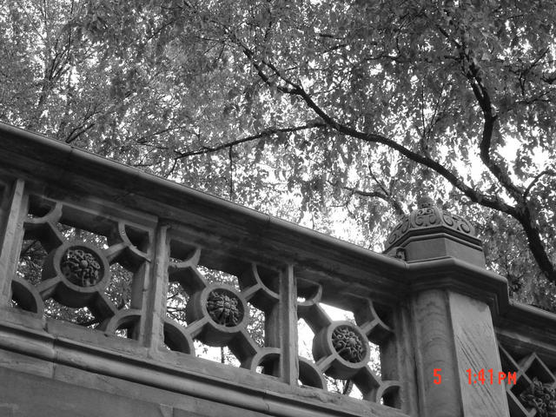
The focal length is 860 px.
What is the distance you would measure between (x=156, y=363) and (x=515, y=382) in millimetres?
2251

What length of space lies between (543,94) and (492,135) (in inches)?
41.9

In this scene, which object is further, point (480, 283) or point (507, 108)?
point (507, 108)

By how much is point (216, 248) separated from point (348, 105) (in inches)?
264

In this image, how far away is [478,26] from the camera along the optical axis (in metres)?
8.41

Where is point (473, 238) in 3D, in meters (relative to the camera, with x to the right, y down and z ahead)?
(1.11, 0.17, 4.91)

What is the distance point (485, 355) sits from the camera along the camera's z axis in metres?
4.43

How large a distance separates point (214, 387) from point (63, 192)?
3.70ft

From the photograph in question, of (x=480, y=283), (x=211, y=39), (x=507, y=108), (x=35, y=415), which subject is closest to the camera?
(x=35, y=415)

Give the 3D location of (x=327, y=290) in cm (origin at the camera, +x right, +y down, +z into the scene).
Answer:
(26, 43, 452)

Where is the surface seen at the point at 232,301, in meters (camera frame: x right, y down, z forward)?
(-0.21, 0.43, 3.99)

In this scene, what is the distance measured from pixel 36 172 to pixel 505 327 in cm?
271

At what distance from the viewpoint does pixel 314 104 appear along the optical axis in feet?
36.7

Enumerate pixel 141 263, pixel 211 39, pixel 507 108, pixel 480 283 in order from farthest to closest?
pixel 211 39
pixel 507 108
pixel 480 283
pixel 141 263

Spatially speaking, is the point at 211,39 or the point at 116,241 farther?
the point at 211,39

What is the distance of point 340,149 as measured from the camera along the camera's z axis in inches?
447

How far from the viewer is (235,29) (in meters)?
11.1

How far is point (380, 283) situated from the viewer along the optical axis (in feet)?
15.1

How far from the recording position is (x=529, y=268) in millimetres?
10406

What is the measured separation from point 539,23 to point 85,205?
6309 mm

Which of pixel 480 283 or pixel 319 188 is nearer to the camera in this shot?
pixel 480 283

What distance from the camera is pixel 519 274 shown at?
1072 centimetres

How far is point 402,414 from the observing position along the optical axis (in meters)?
4.16
